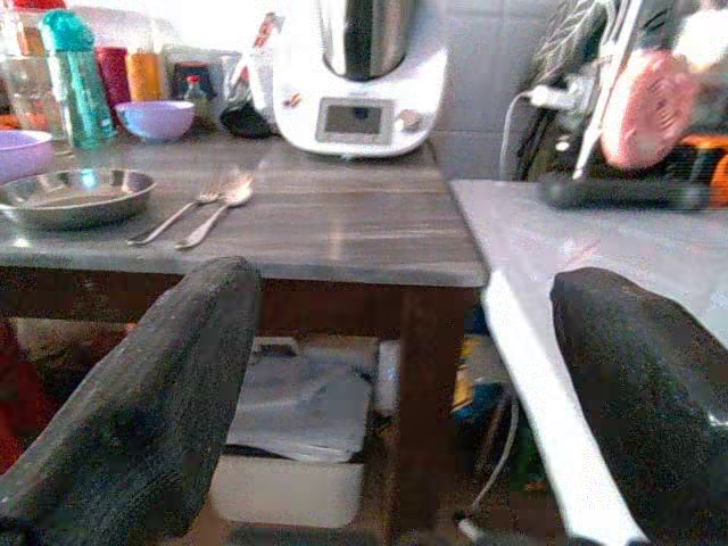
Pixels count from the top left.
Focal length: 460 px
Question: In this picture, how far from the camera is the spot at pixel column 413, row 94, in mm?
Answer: 740 millimetres.

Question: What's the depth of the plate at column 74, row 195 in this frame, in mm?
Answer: 515 millimetres.

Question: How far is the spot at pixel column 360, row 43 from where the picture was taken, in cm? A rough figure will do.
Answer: 72 centimetres.

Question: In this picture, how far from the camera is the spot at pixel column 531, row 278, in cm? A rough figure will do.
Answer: 38 centimetres.

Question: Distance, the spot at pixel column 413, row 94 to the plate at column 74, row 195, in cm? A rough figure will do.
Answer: 50 centimetres.

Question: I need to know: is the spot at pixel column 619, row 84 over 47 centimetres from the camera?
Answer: Yes.

